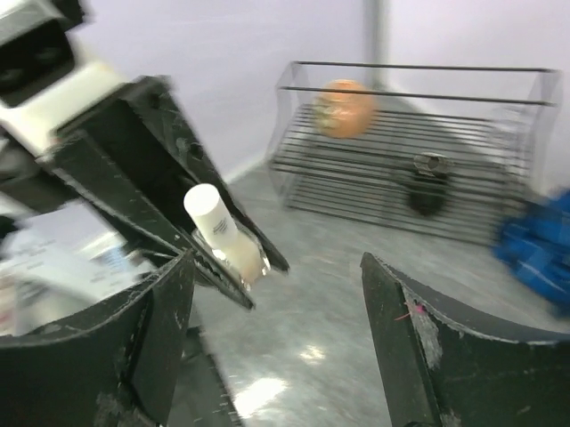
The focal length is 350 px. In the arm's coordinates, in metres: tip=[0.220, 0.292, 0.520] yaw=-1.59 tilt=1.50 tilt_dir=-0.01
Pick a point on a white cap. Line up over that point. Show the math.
White cap: pixel (205, 206)
Where the gripper would land: (347, 412)
Error right in the picture ≈ -0.026 m
Error up in the picture ≈ 0.016 m
Picture right, in the arm's axes = (cos(yaw), sin(yaw)) = (cos(-1.59), sin(-1.59)) = (-0.019, -1.000)
Picture up, in the arm's axes = (-sin(yaw), cos(yaw)) = (1.000, -0.019)
Move = error right × picture right + error up × picture up = -0.026 × (-0.019, -1.000) + 0.016 × (1.000, -0.019) = (0.016, 0.026) m
Target = tip + move = (0.220, 0.292) + (0.016, 0.026) = (0.236, 0.318) m
Distance to move = √(0.016² + 0.026²) = 0.031 m
Already lined up (within 0.02 m)? 0.031 ≥ 0.02, so no
